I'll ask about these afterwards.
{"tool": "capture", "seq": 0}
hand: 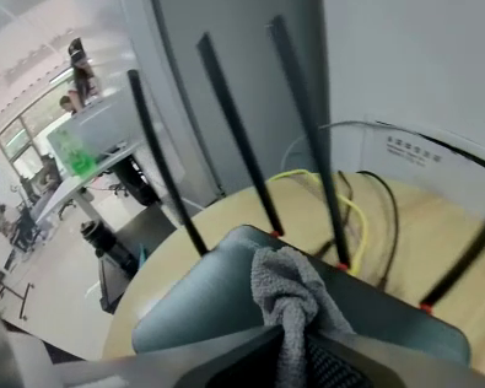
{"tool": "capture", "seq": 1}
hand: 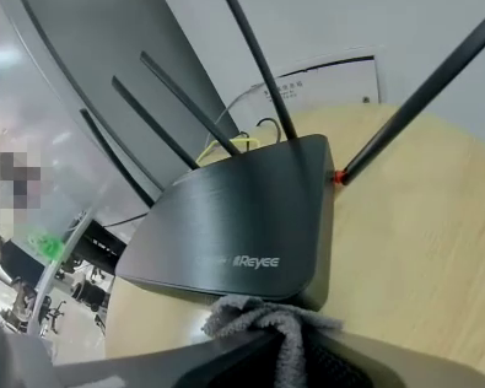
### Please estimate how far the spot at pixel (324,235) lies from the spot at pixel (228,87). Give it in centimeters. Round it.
About 51 centimetres

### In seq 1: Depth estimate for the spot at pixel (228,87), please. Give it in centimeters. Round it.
About 50 centimetres

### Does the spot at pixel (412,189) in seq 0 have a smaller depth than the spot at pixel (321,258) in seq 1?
No

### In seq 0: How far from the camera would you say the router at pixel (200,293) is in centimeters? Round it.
About 16 centimetres

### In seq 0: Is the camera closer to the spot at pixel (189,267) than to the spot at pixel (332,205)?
No

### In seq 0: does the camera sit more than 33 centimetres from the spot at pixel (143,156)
Yes

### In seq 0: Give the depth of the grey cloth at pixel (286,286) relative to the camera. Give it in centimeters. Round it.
About 10 centimetres

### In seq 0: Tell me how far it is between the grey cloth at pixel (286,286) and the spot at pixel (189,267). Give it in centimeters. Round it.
About 18 centimetres

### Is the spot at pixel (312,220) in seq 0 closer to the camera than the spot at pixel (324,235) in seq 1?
No

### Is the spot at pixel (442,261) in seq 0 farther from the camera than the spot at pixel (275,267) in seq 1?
Yes

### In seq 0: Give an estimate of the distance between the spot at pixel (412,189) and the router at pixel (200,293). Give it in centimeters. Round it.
About 35 centimetres

